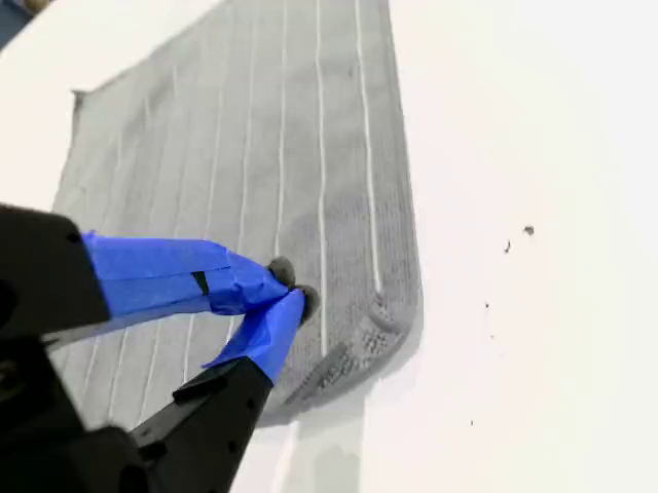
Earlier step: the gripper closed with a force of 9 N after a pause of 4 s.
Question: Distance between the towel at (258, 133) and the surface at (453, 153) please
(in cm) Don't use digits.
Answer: eleven centimetres

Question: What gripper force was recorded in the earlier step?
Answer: 9 N

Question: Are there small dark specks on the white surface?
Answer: Yes, a few

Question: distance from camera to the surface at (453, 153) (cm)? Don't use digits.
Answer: eighteen centimetres

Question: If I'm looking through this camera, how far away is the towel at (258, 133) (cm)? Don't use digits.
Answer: twenty-five centimetres

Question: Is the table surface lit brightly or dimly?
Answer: Brightly lit

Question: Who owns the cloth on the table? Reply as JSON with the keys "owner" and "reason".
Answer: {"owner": null, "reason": "The photo doesn't show who owns it."}

